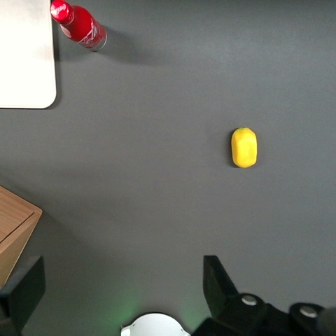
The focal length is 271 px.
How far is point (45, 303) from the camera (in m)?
0.717
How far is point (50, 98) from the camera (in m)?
0.567
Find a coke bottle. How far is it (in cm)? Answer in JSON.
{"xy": [78, 24], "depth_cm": 39.5}
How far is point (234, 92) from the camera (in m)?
0.542
